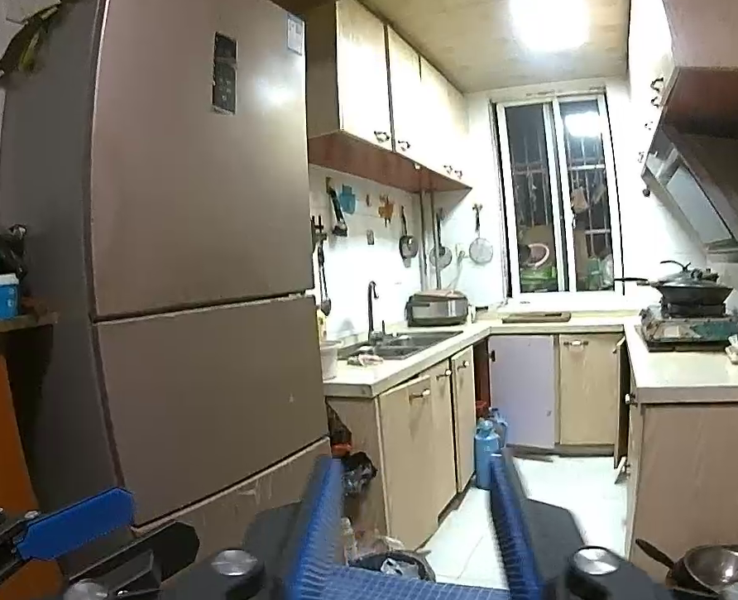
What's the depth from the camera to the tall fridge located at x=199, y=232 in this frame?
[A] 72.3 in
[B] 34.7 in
[B]
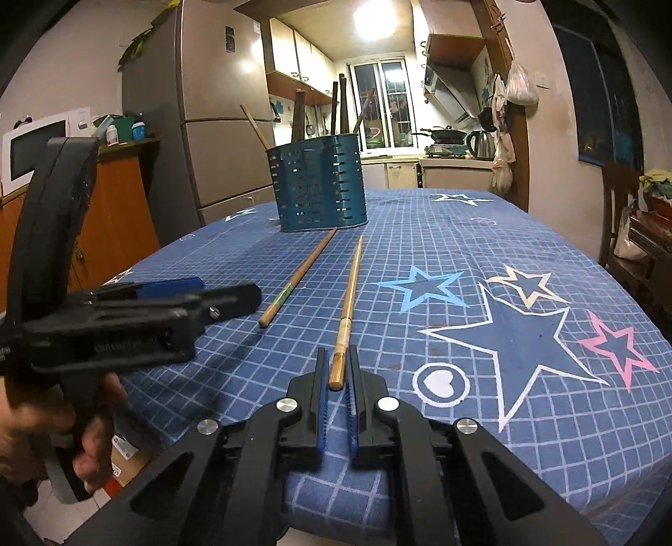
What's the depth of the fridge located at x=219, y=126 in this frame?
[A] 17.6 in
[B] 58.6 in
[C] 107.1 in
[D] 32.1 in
[D]
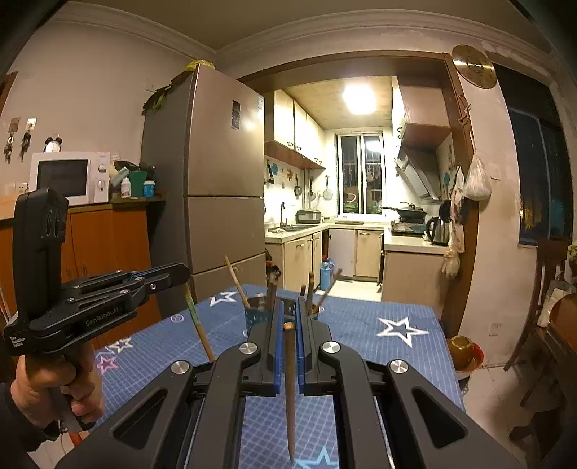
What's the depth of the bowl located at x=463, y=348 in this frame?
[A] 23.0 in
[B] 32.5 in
[B]
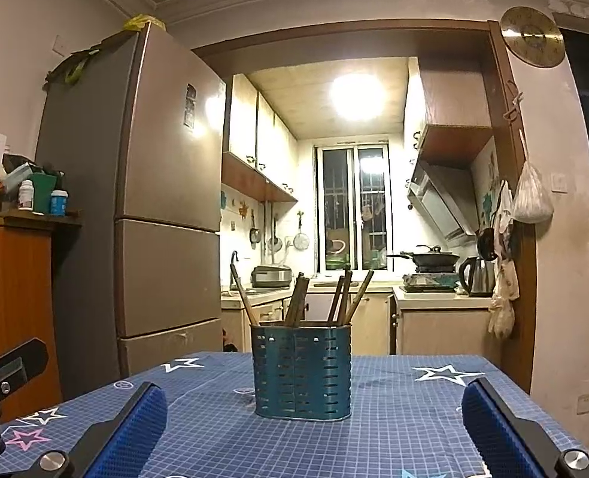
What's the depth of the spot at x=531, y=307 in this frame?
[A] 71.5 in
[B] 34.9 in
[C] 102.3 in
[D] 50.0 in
[D]
